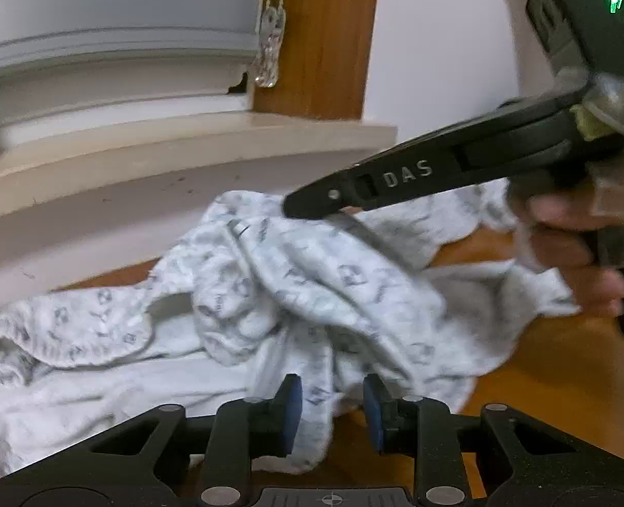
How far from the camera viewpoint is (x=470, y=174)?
12.1 cm

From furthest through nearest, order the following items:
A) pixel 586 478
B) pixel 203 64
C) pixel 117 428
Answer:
pixel 203 64
pixel 117 428
pixel 586 478

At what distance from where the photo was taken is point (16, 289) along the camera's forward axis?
23.5 cm

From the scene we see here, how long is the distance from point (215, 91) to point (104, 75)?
0.135 m

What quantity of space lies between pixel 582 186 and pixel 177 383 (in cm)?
18.9

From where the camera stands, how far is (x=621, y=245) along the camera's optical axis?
0.129 m

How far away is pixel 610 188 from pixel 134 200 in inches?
12.56

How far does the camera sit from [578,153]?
106 mm

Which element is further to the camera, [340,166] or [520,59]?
[520,59]

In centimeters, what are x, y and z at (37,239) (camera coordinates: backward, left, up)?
(-24.0, 21.5, 1.5)

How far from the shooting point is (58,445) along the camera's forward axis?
0.398ft

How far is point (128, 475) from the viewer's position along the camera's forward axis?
2.29 inches

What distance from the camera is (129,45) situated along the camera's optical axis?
280 mm

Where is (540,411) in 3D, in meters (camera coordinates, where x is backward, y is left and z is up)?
(-0.192, -0.143, -0.098)

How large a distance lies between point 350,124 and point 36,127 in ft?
1.049

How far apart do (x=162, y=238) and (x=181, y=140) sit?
0.100 metres

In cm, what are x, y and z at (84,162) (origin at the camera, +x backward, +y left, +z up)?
(-21.3, 15.1, 6.2)

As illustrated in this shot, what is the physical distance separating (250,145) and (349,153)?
0.549 ft

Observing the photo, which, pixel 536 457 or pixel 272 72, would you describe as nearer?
pixel 536 457

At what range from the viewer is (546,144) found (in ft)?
0.349

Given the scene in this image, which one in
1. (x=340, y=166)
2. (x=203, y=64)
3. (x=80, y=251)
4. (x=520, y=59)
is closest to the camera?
(x=80, y=251)

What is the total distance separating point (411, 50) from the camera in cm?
43.6

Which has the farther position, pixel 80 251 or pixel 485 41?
pixel 485 41
